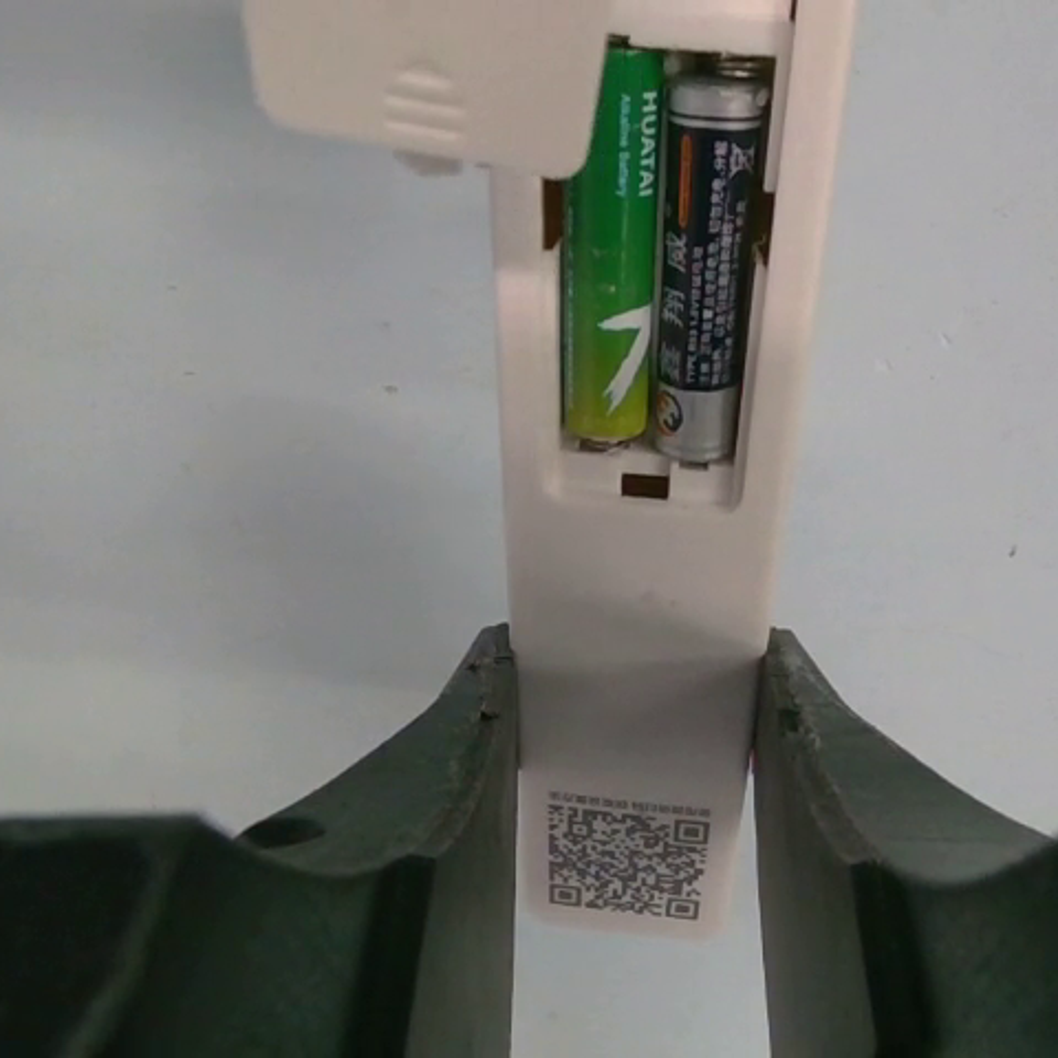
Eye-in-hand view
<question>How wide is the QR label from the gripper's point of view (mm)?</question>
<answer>24</answer>
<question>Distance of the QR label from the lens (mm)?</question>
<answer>146</answer>
